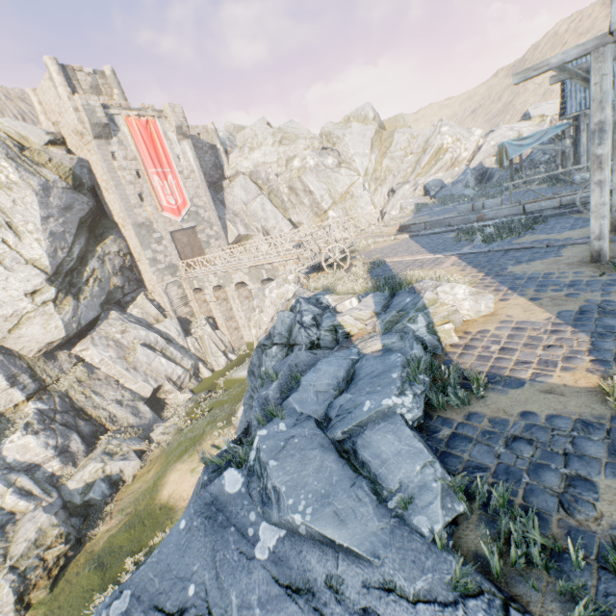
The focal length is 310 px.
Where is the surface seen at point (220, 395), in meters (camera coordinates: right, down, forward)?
(-6.02, 6.02, 21.28)

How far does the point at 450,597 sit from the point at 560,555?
897mm

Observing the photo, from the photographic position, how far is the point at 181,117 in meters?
29.0

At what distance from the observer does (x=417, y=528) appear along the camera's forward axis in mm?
2504

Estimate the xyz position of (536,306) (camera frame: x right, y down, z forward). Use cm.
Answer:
(415, -3, 560)

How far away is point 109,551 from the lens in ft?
42.9

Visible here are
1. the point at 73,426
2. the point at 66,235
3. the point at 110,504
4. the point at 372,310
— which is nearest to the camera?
the point at 372,310

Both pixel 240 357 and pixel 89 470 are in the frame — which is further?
pixel 240 357

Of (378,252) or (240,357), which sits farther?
(240,357)

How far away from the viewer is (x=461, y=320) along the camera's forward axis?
5.74 metres

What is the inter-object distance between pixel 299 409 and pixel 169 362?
909 inches

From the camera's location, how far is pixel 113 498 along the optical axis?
52.4ft

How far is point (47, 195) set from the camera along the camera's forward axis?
21.4m

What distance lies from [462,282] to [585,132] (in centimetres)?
1593

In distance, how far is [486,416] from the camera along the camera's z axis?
11.8 feet

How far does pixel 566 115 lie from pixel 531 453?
20108 millimetres

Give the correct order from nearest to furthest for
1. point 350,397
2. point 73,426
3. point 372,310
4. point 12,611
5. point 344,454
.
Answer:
1. point 344,454
2. point 350,397
3. point 372,310
4. point 12,611
5. point 73,426

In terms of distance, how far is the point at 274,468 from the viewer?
3191 millimetres

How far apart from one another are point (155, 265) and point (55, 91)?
18047 millimetres

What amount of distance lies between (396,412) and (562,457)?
155 cm

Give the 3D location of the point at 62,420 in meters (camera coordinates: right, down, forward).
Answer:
(-14.76, 6.73, 18.48)

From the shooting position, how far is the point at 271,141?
3775 centimetres

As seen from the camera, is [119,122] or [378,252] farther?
[119,122]
